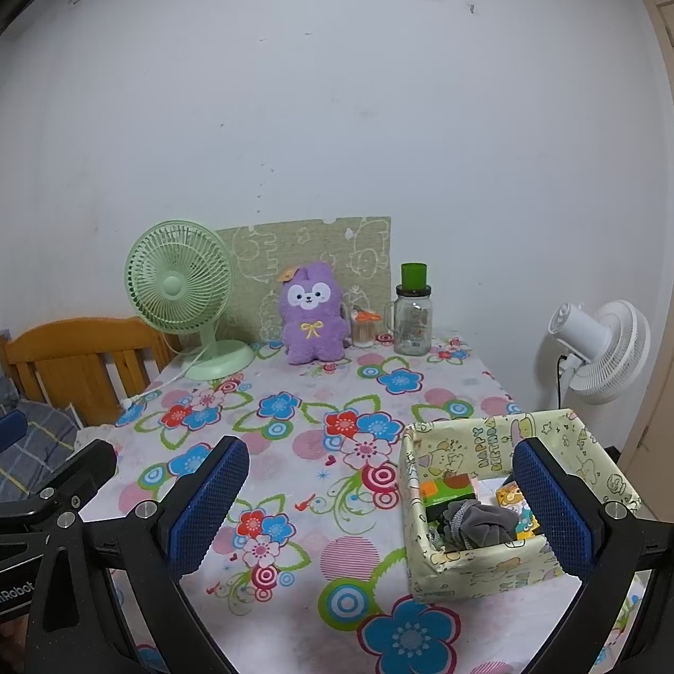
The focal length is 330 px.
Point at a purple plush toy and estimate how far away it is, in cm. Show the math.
Position in the image: (316, 330)
Opposite edges: (281, 314), (339, 310)
Span in pixels = √((339 - 281)² + (314 - 310)²) = 58 px
True span ≈ 12.2 cm
Distance = focal length × true span / span in pixels = 330 × 12.2 / 58 = 69.4 cm
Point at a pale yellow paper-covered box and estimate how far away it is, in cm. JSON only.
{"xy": [434, 449], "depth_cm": 32.2}
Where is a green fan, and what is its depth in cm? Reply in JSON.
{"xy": [177, 267], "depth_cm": 47.2}
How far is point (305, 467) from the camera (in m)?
0.393
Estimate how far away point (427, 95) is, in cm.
58.9
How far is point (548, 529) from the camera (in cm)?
7.6
